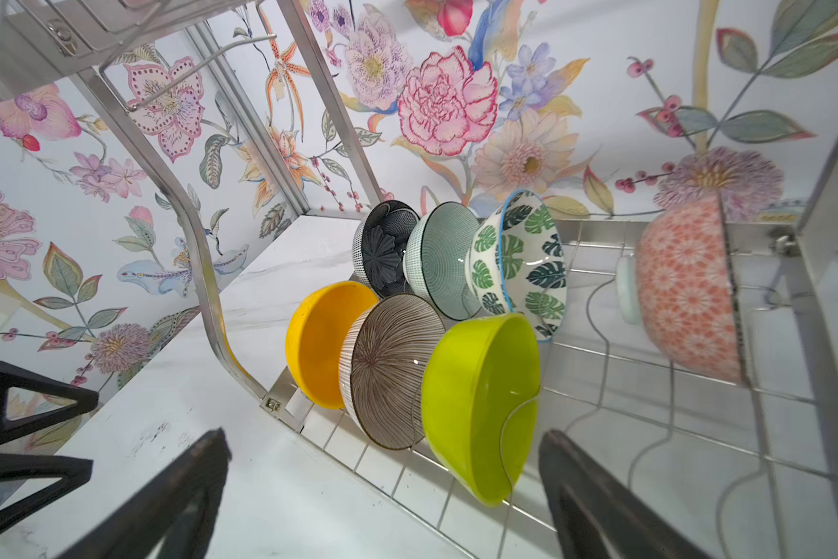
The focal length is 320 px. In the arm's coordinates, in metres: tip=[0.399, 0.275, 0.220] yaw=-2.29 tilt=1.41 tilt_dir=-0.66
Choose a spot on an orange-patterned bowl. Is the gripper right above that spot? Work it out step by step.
Orange-patterned bowl: at (683, 291)
Where the gripper would land: below the picture
Error right in the picture ≈ 0.156 m
Error up in the picture ≈ 0.091 m
Picture right, in the arm's axes = (cos(yaw), sin(yaw)) = (cos(-2.29), sin(-2.29)) = (-0.659, -0.752)
Picture up, in the arm's axes = (-sin(yaw), cos(yaw)) = (0.752, -0.659)
Move = error right × picture right + error up × picture up = 0.156 × (-0.659, -0.752) + 0.091 × (0.752, -0.659) = (-0.034, -0.177) m
Target = tip + move = (0.399, 0.275) + (-0.034, -0.177) = (0.365, 0.098) m
Length of the move = √((-0.034)² + (-0.177)²) = 0.180 m
Lined up (within 0.02 m)? 0.180 ≥ 0.02, so no
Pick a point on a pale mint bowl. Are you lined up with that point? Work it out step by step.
Pale mint bowl: at (444, 256)
Where the gripper would land: below the picture
Error right in the picture ≈ 0.032 m
Error up in the picture ≈ 0.255 m
Picture right, in the arm's axes = (cos(yaw), sin(yaw)) = (cos(-2.29), sin(-2.29)) = (-0.659, -0.752)
Picture up, in the arm's axes = (-sin(yaw), cos(yaw)) = (0.752, -0.659)
Move = error right × picture right + error up × picture up = 0.032 × (-0.659, -0.752) + 0.255 × (0.752, -0.659) = (0.171, -0.192) m
Target = tip + move = (0.399, 0.275) + (0.171, -0.192) = (0.570, 0.083) m
Length of the move = √(0.171² + (-0.192)²) = 0.257 m
Lined up (within 0.02 m)? 0.257 ≥ 0.02, so no
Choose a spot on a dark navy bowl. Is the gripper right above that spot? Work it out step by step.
Dark navy bowl: at (387, 251)
Where the gripper would land: below the picture
Error right in the picture ≈ -0.035 m
Error up in the picture ≈ 0.299 m
Picture right, in the arm's axes = (cos(yaw), sin(yaw)) = (cos(-2.29), sin(-2.29)) = (-0.659, -0.752)
Picture up, in the arm's axes = (-sin(yaw), cos(yaw)) = (0.752, -0.659)
Move = error right × picture right + error up × picture up = -0.035 × (-0.659, -0.752) + 0.299 × (0.752, -0.659) = (0.248, -0.171) m
Target = tip + move = (0.399, 0.275) + (0.248, -0.171) = (0.647, 0.104) m
Length of the move = √(0.248² + (-0.171)²) = 0.301 m
Lined up (within 0.02 m)? 0.301 ≥ 0.02, so no
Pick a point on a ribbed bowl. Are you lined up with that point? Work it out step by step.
Ribbed bowl: at (394, 370)
Where the gripper would land: below the picture
Error right in the picture ≈ -0.037 m
Error up in the picture ≈ 0.132 m
Picture right, in the arm's axes = (cos(yaw), sin(yaw)) = (cos(-2.29), sin(-2.29)) = (-0.659, -0.752)
Picture up, in the arm's axes = (-sin(yaw), cos(yaw)) = (0.752, -0.659)
Move = error right × picture right + error up × picture up = -0.037 × (-0.659, -0.752) + 0.132 × (0.752, -0.659) = (0.124, -0.059) m
Target = tip + move = (0.399, 0.275) + (0.124, -0.059) = (0.523, 0.216) m
Length of the move = √(0.124² + (-0.059)²) = 0.137 m
Lined up (within 0.02 m)? 0.137 ≥ 0.02, so no
